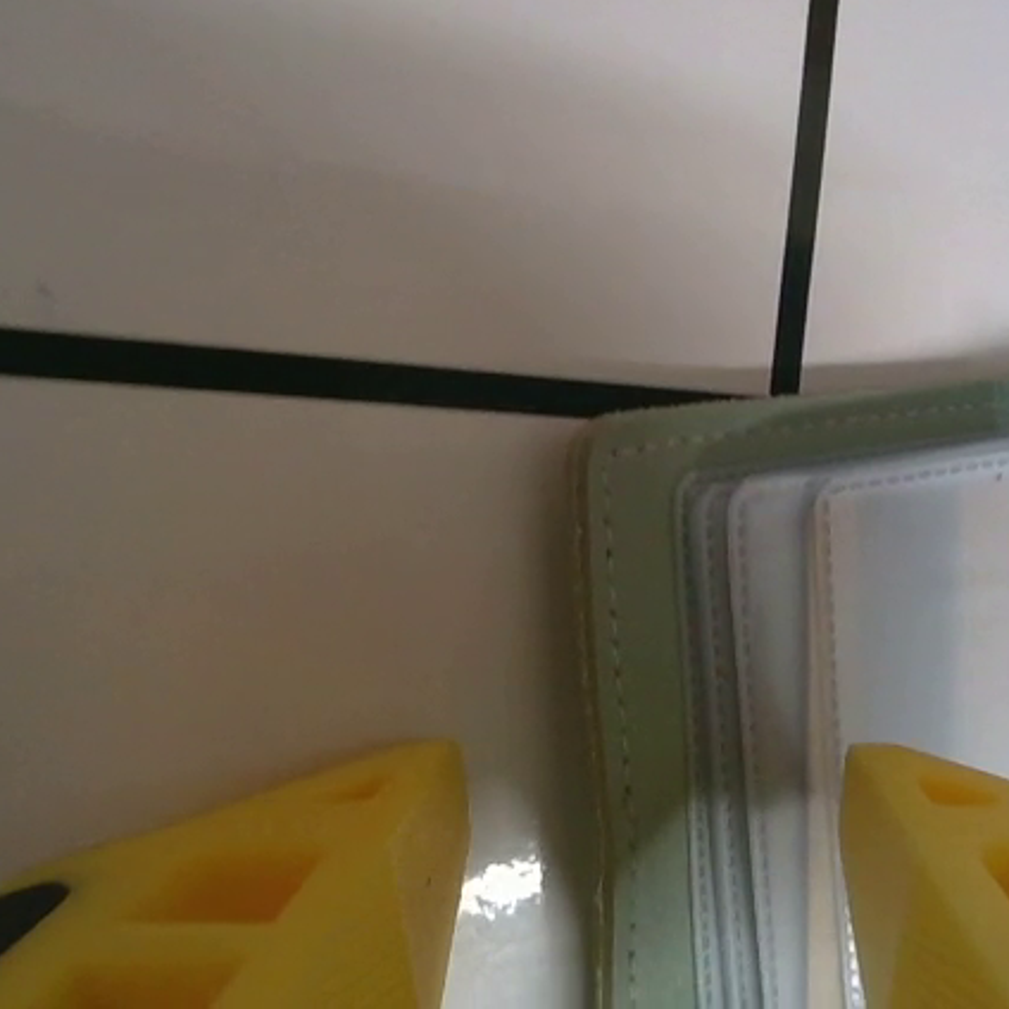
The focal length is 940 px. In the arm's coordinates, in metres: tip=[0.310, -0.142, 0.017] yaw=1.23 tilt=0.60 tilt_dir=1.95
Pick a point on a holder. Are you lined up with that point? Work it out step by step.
Holder: at (627, 584)
Where the gripper would land if it went straight down: (649, 781)
Gap right in the picture ≈ -0.002 m
Gap up in the picture ≈ 0.021 m
Picture right, in the arm's axes = (cos(yaw), sin(yaw)) = (cos(1.23), sin(1.23)) = (0.334, 0.942)
Picture up, in the arm's axes = (-sin(yaw), cos(yaw)) = (-0.942, 0.334)
Move = gap right × picture right + gap up × picture up = -0.002 × (0.334, 0.942) + 0.021 × (-0.942, 0.334) = (-0.020, 0.005) m
Goal = tip + move = (0.310, -0.142) + (-0.020, 0.005) = (0.290, -0.137) m
Length of the move = √((-0.020)² + 0.005²) = 0.021 m
Lined up (within 0.02 m)? 0.021 ≥ 0.02, so no
